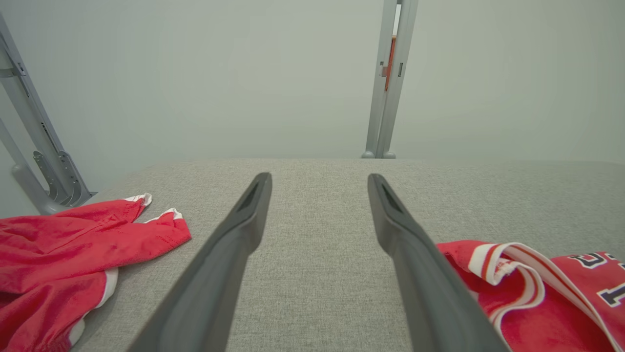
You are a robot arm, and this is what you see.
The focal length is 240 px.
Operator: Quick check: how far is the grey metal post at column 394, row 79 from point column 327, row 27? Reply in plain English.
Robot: Approximately 22.2 cm.
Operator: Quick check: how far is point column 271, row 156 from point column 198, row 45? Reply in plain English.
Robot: Approximately 35.3 cm.
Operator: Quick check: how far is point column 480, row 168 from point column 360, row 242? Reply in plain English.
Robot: Approximately 29.6 cm.
